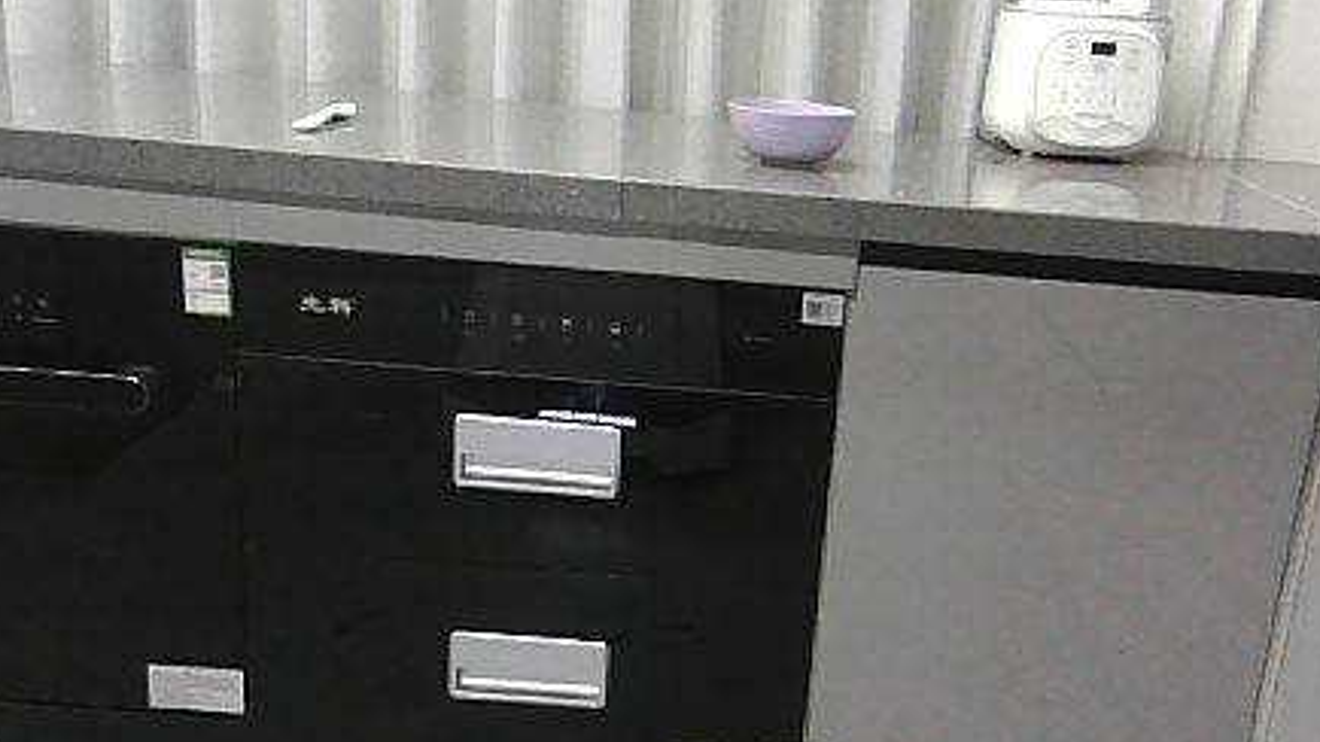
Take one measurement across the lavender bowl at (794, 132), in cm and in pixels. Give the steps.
Actual span ≈ 11.8 cm
Edge pixels: (734, 132), (850, 132)
Span in pixels = 850 − 734 = 116 px
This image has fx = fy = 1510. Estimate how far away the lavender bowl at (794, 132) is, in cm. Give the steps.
Distance = focal length × actual span / span in pixels = 1510 × 11.8 / 116 = 153.6 cm
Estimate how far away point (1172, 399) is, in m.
1.463
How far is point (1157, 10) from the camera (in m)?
1.783
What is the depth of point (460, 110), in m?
1.800
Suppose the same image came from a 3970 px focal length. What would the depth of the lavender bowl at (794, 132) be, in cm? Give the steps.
Distance = focal length × actual span / span in pixels = 3970 × 11.8 / 116 = 403.8 cm
